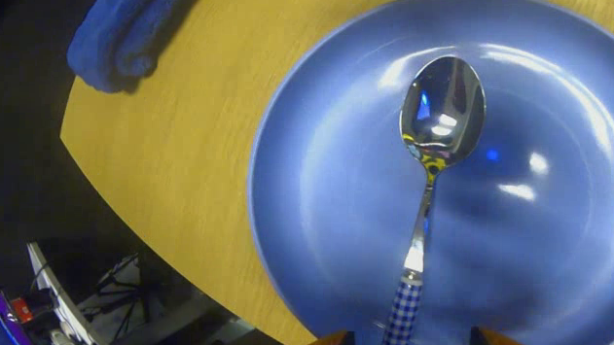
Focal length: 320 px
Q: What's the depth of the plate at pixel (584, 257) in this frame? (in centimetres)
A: 10.0cm
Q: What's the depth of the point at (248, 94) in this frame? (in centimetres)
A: 19.1cm
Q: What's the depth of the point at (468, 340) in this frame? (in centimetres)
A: 12.5cm
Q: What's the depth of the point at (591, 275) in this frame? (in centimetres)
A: 9.6cm
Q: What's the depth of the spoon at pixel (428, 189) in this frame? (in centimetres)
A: 13.2cm
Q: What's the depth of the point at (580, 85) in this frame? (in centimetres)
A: 9.8cm
